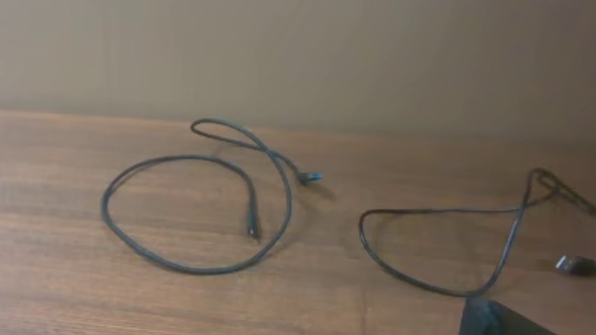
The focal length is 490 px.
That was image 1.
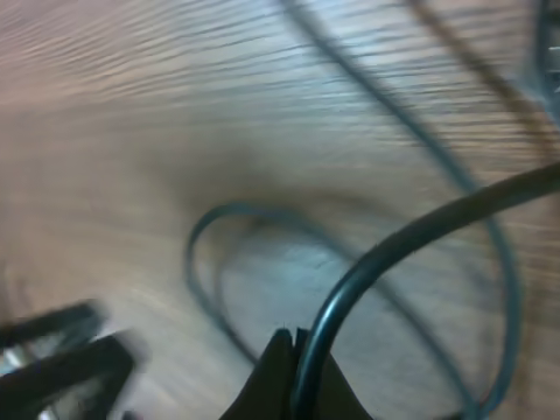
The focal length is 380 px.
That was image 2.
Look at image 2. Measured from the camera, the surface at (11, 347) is 0.19 meters away.
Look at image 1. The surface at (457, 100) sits 0.64 meters from the camera.
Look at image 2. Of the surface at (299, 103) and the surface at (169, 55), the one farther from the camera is the surface at (169, 55).
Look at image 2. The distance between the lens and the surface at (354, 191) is 0.13 meters.
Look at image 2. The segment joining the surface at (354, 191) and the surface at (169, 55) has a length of 0.10 meters.
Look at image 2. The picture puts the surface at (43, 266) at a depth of 0.42 meters.
